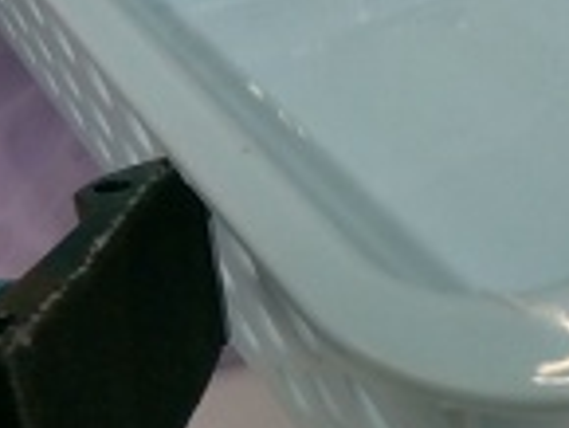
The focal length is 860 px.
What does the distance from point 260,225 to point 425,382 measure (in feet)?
0.077

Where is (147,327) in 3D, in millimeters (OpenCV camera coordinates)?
(-12, 11, 87)

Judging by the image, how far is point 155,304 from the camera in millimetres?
89

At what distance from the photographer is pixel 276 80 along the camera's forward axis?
9.62 inches

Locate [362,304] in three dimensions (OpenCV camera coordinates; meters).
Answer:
(0.006, 0.007, 0.065)

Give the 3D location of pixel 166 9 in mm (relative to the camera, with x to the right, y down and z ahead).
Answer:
(-34, -63, 282)

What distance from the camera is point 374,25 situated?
9.98 inches

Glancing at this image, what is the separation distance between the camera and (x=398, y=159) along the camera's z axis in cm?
21.3

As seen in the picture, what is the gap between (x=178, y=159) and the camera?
8.6 cm

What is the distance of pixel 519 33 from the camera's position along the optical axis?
23.8cm

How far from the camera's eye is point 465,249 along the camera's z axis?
0.187 m

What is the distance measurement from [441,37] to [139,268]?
0.176 meters

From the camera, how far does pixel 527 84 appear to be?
0.222 meters

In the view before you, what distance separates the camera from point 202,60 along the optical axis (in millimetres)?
258
